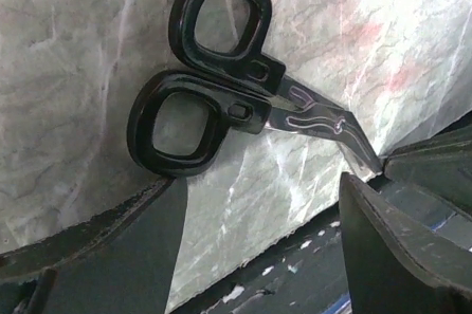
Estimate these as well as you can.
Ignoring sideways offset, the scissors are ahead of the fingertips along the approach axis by 2 centimeters.
